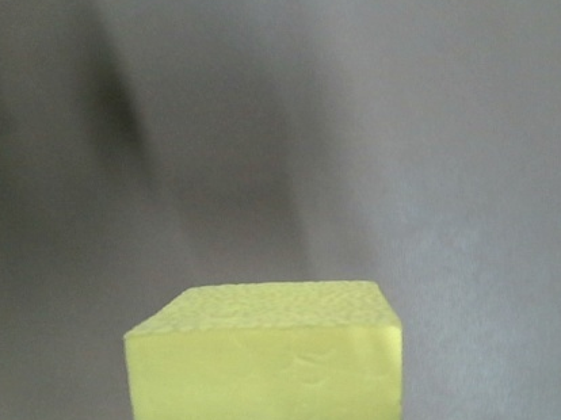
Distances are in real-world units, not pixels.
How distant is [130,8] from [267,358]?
0.832 ft

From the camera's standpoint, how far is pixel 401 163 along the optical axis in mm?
288

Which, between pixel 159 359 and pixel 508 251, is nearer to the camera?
pixel 159 359

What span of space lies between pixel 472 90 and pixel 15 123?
25.9 cm

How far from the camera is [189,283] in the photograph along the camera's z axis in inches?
12.14

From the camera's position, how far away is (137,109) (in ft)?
0.994

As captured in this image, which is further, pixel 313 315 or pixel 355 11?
pixel 355 11

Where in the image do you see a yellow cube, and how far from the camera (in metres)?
(266, 411), 0.106 metres

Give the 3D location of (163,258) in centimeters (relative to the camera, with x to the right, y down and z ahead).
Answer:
(-6.8, 2.8, 30.9)

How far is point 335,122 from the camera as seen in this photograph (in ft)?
0.954

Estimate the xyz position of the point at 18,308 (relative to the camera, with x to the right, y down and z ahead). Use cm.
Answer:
(-15.7, 5.9, 32.3)

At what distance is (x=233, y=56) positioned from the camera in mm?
295

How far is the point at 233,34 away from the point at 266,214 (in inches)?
3.99

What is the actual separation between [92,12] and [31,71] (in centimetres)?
4.8

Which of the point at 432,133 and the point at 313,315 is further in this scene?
the point at 432,133

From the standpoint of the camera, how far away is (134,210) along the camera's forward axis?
1.013ft

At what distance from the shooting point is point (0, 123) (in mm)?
313

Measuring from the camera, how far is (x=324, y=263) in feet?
0.976
